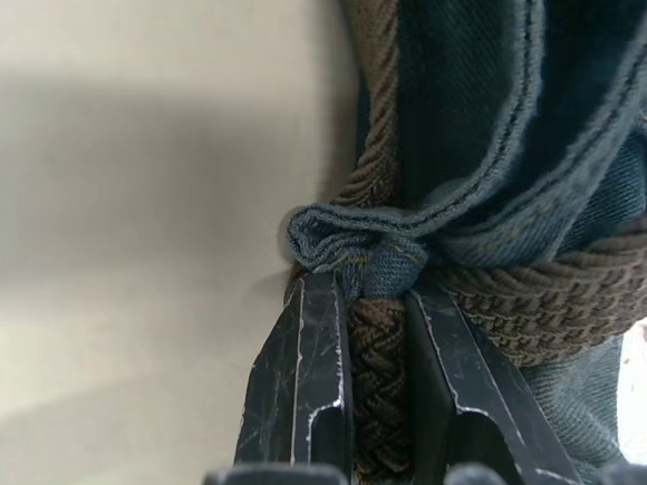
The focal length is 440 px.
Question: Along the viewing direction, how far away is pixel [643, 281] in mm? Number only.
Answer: 74

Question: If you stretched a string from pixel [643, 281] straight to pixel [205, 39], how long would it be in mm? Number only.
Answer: 94

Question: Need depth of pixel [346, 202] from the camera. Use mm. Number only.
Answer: 91

